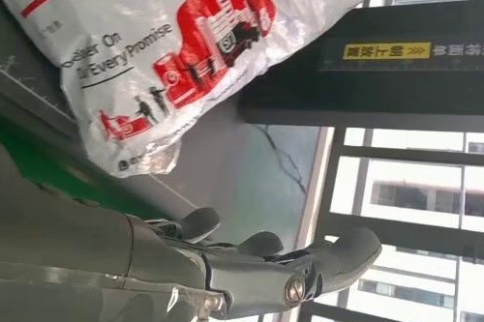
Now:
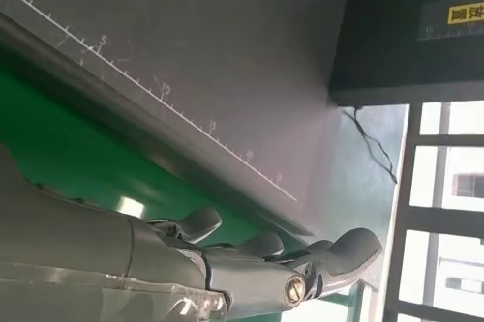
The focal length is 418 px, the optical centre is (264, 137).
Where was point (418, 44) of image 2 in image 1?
[318, 75]
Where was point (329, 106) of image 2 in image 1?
[237, 123]
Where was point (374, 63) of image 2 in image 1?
[279, 87]
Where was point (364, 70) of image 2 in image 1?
[270, 92]
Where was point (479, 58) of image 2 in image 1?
[365, 92]
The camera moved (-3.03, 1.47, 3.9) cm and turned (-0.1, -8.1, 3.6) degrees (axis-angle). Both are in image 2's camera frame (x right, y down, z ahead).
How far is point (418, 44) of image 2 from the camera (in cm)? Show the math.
Match in image 1: (318, 75)
Lens distortion: small
Corrected for the turn = (318, 75) rotated by (0.1, 8.1, -3.6) degrees = (375, 67)
Shift in x = 375 - 418 = -43 px
Pixels from centre = 375 - 264 = 111 px
Depth = (focal length * move right - pixels from centre * move ahead) / shift = (418 * (-3.03) - 111 * 3.9) / (-43) = (-1266.54 - 432.9) / (-43) = -1699.44 / (-43) = 39.5 cm
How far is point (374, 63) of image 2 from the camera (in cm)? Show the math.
Match in image 1: (279, 87)
Lens distortion: small
Corrected for the turn = (279, 87) rotated by (0.1, 8.1, -3.6) degrees = (336, 83)
Shift in x = 336 - 374 = -38 px
Pixels from centre = 336 - 264 = 72 px
Depth = (focal length * move right - pixels from centre * move ahead) / shift = (418 * (-3.03) - 72 * 3.9) / (-38) = (-1266.54 - 280.8) / (-38) = -1547.34 / (-38) = 40.7 cm
